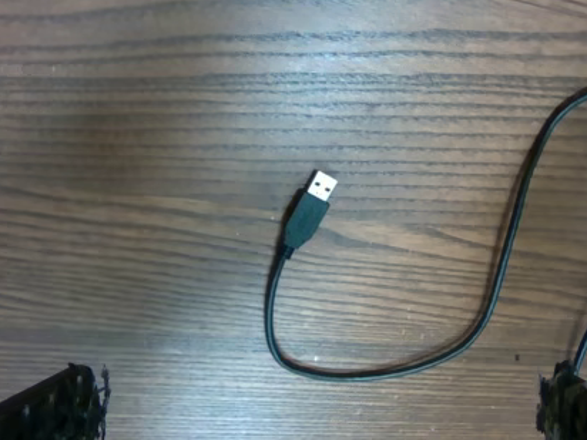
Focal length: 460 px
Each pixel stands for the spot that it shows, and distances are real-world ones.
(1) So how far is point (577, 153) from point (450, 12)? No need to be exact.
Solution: Straight line: 110mm.
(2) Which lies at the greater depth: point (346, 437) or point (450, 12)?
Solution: It's point (346, 437).
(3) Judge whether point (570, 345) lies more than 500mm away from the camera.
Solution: No.
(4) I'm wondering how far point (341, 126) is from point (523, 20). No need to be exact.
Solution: Looks like 108mm.
